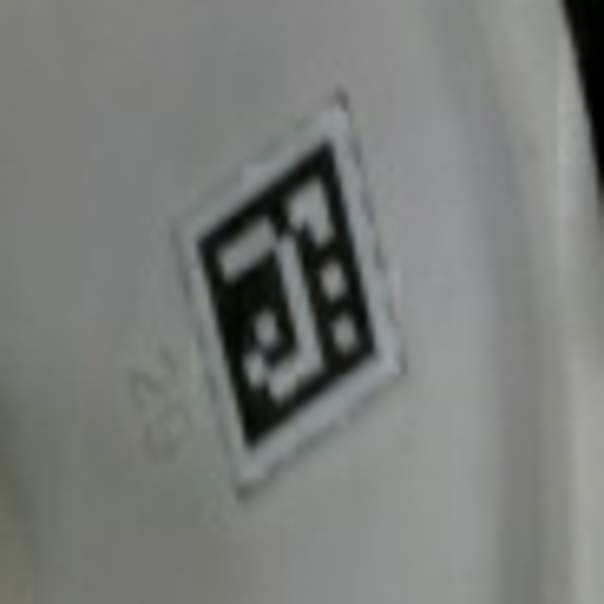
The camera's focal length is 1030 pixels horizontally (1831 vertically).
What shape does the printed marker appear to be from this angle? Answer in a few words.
A slanted diamond

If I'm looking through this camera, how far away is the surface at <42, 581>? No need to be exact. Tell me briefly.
Roughly 0.14 m from the viewpoint.

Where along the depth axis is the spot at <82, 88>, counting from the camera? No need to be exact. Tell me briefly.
Depth: 0.13 m.

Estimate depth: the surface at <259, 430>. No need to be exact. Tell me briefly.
The depth is 0.14 m.

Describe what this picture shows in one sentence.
A blurry close-up shows a black-and-white coded marker with a white border, stuck at a tilt on a pale grey surface with faint handwritten marks beside it.

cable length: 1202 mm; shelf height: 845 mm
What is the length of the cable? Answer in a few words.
1202 mm

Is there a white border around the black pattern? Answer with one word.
Yes

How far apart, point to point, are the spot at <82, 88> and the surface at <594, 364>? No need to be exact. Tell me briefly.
Roughly 0.07 m.

